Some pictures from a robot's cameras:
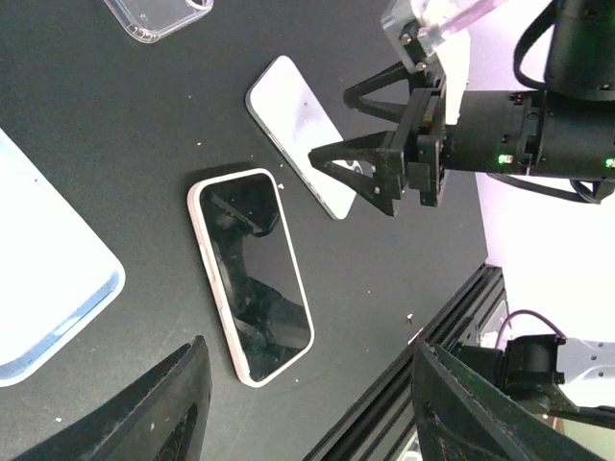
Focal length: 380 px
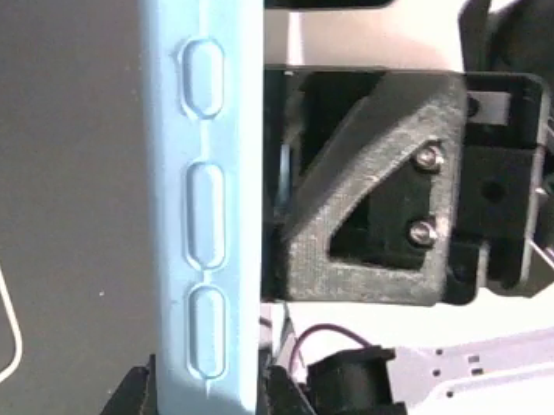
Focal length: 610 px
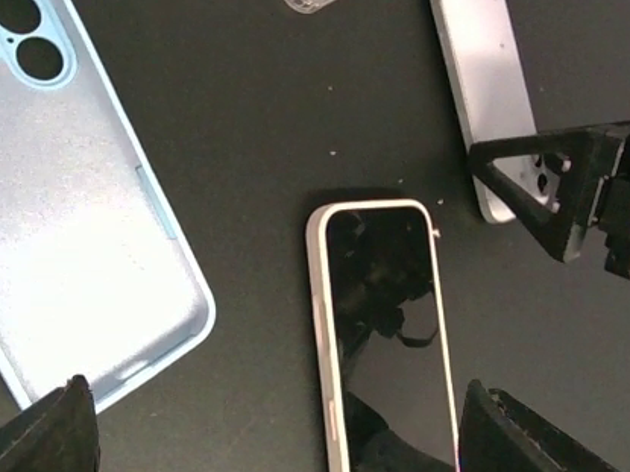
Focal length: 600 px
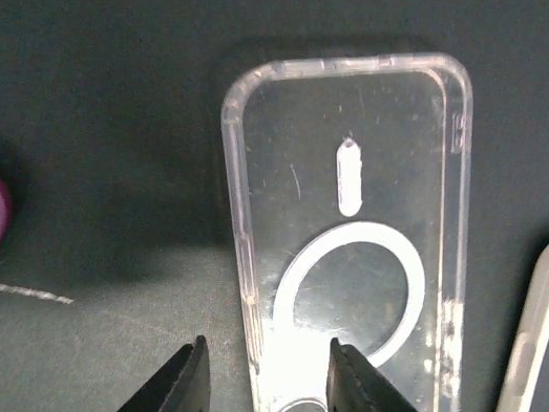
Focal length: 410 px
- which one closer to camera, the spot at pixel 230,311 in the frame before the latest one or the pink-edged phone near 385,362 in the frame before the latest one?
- The spot at pixel 230,311 in the frame before the latest one, I think.
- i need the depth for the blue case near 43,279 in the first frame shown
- 18.3 centimetres.
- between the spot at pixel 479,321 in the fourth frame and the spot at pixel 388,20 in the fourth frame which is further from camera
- The spot at pixel 479,321 in the fourth frame is further away.
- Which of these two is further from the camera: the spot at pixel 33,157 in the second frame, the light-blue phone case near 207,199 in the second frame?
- Farther: the spot at pixel 33,157 in the second frame
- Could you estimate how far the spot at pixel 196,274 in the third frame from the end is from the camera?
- About 6.9 centimetres.
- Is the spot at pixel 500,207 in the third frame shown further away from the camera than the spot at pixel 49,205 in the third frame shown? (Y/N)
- Y
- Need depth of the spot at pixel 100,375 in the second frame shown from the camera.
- It's 36.3 centimetres away.
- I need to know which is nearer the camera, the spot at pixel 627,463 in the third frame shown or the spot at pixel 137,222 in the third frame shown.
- The spot at pixel 137,222 in the third frame shown, I think.
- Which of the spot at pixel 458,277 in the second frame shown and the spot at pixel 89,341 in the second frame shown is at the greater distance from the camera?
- The spot at pixel 89,341 in the second frame shown, I'd say.
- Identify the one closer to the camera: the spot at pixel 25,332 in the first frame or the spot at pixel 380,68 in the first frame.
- The spot at pixel 25,332 in the first frame is closest.
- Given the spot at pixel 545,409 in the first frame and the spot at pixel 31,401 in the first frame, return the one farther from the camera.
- The spot at pixel 545,409 in the first frame, it's more distant.
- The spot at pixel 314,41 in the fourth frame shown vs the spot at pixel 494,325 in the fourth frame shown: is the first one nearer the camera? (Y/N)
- Y
